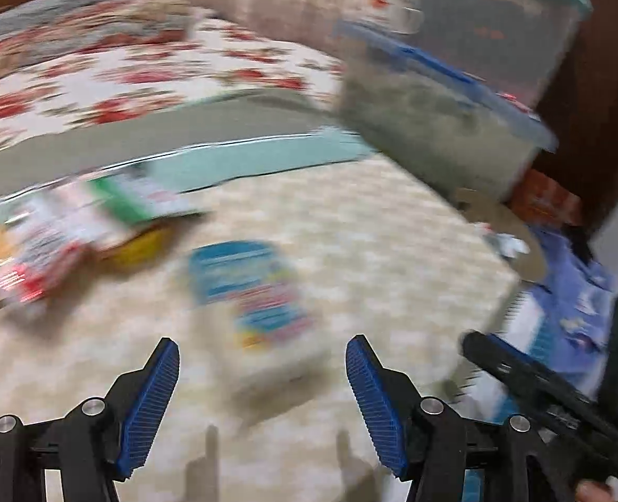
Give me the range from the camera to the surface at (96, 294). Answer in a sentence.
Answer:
From where the picture was taken, the surface at (96, 294) is about 0.18 m away.
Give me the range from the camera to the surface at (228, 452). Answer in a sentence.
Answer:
The distance from the camera to the surface at (228, 452) is 0.14 m.
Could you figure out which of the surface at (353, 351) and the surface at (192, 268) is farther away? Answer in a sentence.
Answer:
Of the surface at (353, 351) and the surface at (192, 268), the more remote from the camera is the surface at (192, 268).
